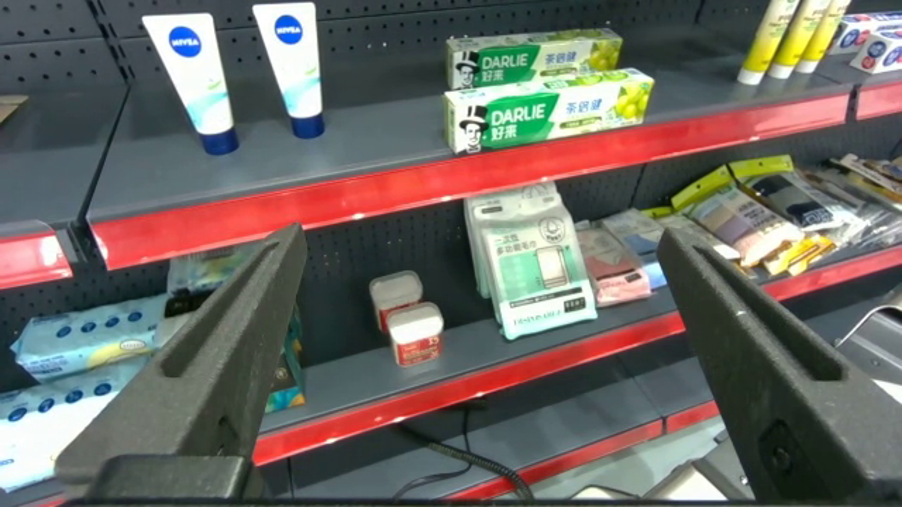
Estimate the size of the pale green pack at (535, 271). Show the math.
True span ≈ 22.4 cm
Opposite edges: (519, 205), (550, 328)
Span in pixels = √((550 − 519)² + (328 − 205)²) = 127 px
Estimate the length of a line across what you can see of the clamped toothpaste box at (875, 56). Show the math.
True span ≈ 4.9 cm
Opposite edges: (875, 34), (875, 72)
Span in pixels = 72 − 34 = 38 px
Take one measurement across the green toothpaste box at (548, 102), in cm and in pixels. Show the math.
True span ≈ 5.8 cm
Opposite edges: (546, 82), (553, 139)
Span in pixels = √((553 − 546)² + (139 − 82)²) = 57 px
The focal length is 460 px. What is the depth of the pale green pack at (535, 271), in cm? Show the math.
Depth = focal length × true span / span in pixels = 460 × 22.4 / 127 = 81.1 cm
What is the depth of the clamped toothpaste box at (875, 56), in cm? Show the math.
Depth = focal length × true span / span in pixels = 460 × 4.9 / 38 = 59.3 cm
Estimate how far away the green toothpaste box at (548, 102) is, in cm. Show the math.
Depth = focal length × true span / span in pixels = 460 × 5.8 / 57 = 46.8 cm
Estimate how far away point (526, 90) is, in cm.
45.6
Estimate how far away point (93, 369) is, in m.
0.73
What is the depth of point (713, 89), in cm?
58.5
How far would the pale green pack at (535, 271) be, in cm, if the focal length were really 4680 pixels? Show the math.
Depth = focal length × true span / span in pixels = 4680 × 22.4 / 127 = 825.4 cm
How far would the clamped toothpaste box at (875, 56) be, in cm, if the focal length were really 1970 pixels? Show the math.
Depth = focal length × true span / span in pixels = 1970 × 4.9 / 38 = 254.0 cm
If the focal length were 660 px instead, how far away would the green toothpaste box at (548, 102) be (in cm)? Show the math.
Depth = focal length × true span / span in pixels = 660 × 5.8 / 57 = 67.2 cm
